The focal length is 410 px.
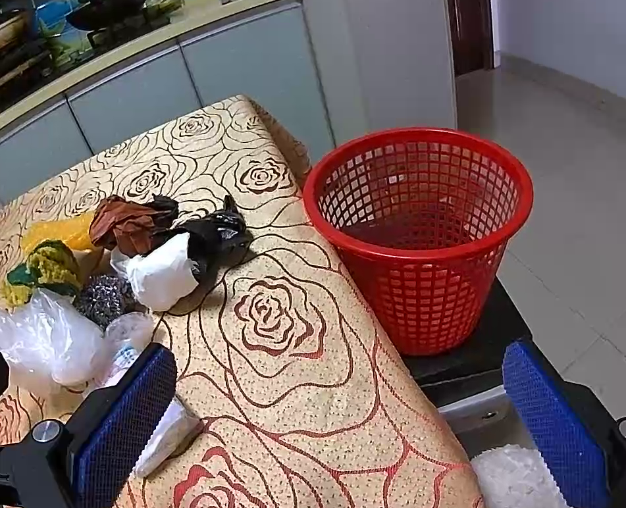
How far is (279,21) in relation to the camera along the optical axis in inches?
41.36

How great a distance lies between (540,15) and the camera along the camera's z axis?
1644 mm

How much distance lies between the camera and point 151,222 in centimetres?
29.7

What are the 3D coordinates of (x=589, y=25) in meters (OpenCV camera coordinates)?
(1.332, -1.105, 1.393)

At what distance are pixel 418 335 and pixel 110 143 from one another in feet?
3.469

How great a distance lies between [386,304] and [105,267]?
9.88 inches

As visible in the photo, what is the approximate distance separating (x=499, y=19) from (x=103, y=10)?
2117mm

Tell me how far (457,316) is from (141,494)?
11.89 inches

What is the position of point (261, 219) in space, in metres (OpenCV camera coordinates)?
(-0.045, -0.030, 0.354)

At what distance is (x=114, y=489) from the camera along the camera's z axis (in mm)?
72

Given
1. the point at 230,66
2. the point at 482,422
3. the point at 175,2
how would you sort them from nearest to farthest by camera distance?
the point at 482,422 < the point at 230,66 < the point at 175,2

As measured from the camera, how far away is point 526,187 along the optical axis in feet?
1.020

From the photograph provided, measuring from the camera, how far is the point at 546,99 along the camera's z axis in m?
1.727

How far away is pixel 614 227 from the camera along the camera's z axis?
3.465 feet

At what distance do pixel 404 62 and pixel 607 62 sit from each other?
1.312 metres

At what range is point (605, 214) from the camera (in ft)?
3.623

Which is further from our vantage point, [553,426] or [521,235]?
[521,235]

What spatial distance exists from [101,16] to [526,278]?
4.921ft

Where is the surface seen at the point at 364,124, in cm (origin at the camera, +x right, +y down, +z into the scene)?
(14.3, -36.7, 110.1)

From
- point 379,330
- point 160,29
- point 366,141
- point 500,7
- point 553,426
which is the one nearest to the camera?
point 553,426

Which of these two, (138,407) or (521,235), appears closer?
(138,407)

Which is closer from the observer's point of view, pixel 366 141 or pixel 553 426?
pixel 553 426

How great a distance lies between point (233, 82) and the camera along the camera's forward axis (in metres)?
1.113
